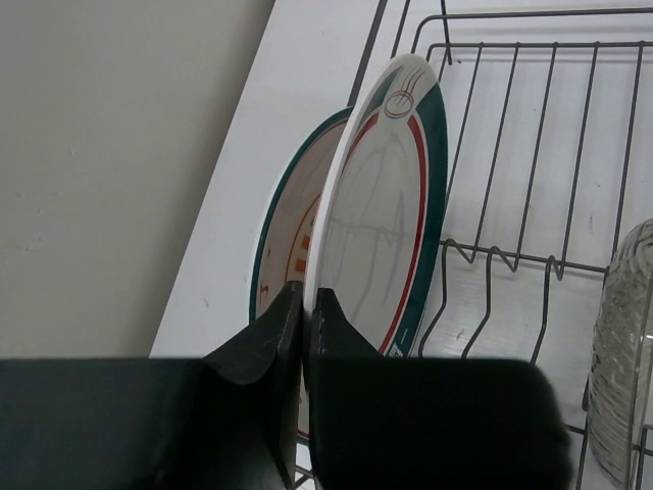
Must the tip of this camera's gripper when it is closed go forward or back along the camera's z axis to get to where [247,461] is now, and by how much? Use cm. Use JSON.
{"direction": "back", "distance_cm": 9.5}

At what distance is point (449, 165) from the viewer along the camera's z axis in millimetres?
358

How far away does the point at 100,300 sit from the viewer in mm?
366

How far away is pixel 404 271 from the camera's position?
0.769 ft

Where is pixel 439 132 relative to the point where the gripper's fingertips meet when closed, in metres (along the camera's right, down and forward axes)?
(0.068, -0.081, 0.071)

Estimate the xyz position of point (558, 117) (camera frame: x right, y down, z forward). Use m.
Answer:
(0.198, -0.112, 0.339)

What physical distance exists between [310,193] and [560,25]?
13.01 inches

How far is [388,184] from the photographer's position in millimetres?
192

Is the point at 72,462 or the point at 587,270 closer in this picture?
the point at 72,462

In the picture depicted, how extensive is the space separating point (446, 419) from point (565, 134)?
0.37 meters

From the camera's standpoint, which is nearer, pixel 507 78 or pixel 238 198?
pixel 507 78

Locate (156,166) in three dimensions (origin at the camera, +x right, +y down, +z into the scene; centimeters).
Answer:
(-17.0, -8.2, 39.9)

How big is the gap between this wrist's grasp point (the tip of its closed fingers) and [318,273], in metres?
0.03

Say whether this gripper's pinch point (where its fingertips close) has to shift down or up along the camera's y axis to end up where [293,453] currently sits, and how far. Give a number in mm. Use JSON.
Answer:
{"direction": "down", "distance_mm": 24}

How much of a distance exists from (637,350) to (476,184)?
20.4 cm

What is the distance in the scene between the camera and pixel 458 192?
0.35 metres

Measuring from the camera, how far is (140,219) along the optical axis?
0.39m

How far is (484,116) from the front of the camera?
361 mm

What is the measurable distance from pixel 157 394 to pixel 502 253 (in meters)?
0.32

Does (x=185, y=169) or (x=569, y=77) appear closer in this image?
(x=569, y=77)

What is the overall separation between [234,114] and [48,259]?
0.861 ft

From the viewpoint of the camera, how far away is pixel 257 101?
45.5 cm

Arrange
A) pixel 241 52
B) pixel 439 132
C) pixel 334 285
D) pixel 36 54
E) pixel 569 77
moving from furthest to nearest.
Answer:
pixel 241 52 > pixel 569 77 > pixel 36 54 > pixel 439 132 > pixel 334 285

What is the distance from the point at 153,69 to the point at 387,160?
0.30 m

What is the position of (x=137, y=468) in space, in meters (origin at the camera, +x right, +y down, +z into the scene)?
(-0.014, 0.016, 0.029)

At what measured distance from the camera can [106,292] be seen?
371 millimetres

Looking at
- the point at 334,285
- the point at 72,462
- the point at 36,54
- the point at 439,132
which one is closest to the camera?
the point at 72,462
